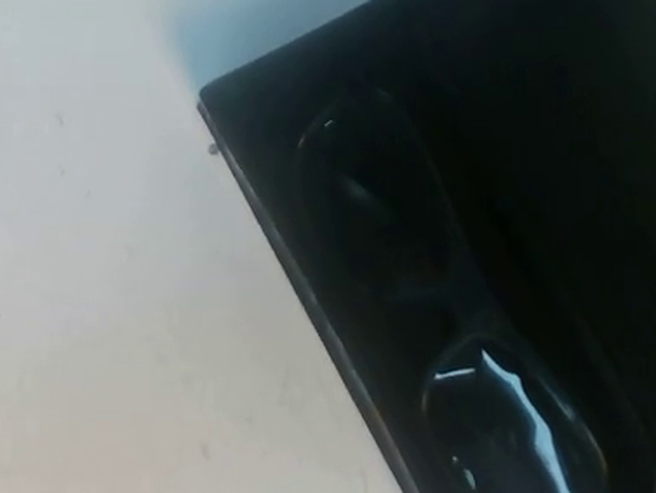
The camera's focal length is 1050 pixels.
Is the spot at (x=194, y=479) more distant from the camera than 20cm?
Yes.
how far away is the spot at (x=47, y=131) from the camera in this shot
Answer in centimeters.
34.1cm.
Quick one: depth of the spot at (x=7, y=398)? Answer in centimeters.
33.2cm.
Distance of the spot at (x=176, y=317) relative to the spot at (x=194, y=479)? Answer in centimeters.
5.2cm.
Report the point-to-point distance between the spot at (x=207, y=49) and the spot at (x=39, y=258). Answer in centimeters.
8.5cm.
